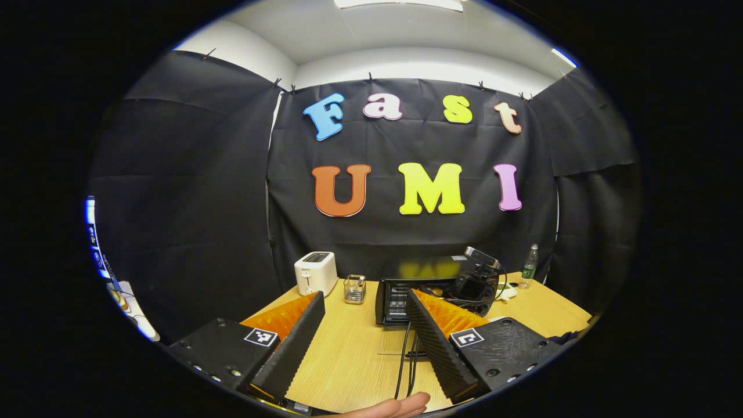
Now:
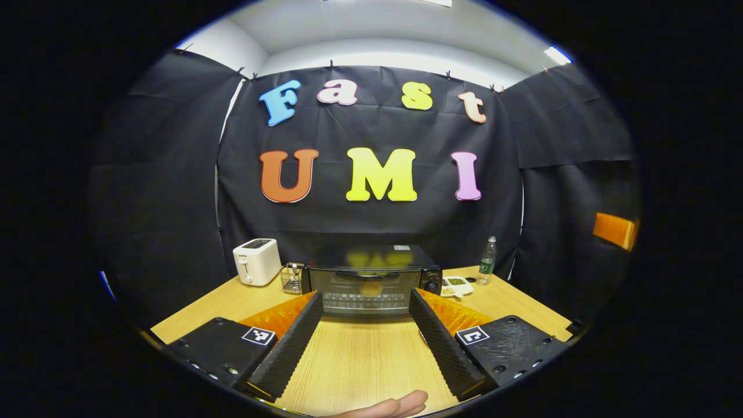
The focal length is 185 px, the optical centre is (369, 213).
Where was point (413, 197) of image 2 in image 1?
[461, 210]
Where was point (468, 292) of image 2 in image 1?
[513, 295]
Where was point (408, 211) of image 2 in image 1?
[456, 222]
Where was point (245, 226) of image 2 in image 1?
[299, 239]
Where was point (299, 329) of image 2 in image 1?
on the gripper
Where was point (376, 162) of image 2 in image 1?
[426, 176]
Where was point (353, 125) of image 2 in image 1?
[401, 139]
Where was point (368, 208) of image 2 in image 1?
[420, 220]
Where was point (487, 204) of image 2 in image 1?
[526, 213]
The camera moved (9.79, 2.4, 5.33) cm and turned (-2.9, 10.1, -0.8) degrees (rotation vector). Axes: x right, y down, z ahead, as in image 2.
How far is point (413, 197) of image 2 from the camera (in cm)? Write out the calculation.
In image 1: (461, 210)
Lens distortion: too large to triangulate
Depth by eye ~ 83.2 cm
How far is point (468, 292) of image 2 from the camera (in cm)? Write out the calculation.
In image 1: (513, 295)
Lens distortion: too large to triangulate
Depth by eye ~ 48.2 cm
